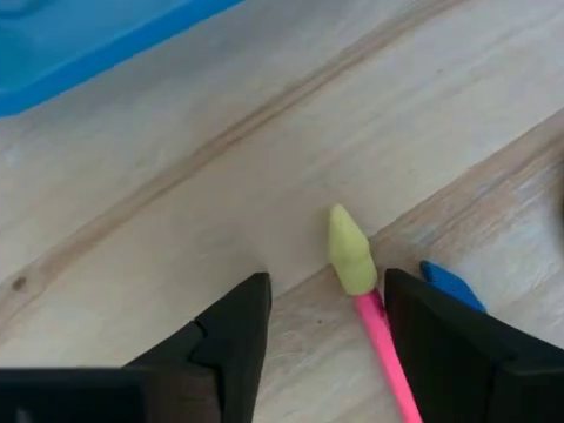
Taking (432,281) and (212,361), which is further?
(432,281)

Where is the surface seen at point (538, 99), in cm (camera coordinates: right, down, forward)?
(5.8, -2.6, 8.5)

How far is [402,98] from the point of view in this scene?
0.278ft

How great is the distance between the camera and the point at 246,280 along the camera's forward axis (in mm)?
94

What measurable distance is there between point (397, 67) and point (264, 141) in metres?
0.033

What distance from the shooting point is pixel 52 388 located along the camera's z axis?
0.117 ft

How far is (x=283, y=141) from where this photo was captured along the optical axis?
3.39 inches

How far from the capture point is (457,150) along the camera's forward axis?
0.287 ft

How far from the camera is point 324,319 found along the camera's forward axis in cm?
9.8

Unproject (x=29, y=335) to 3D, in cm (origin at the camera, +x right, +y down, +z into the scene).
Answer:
(-6.3, 3.1, 9.5)

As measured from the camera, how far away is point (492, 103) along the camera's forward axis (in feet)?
0.280

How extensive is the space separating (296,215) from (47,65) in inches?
2.35

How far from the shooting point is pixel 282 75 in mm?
83

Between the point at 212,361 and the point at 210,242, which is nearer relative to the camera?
the point at 212,361

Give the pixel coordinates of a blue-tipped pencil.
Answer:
(450, 286)

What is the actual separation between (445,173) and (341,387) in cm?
6.2

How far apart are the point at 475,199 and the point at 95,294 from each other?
9.5 cm

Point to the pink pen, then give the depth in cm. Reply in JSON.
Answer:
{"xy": [373, 308], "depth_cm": 9.6}
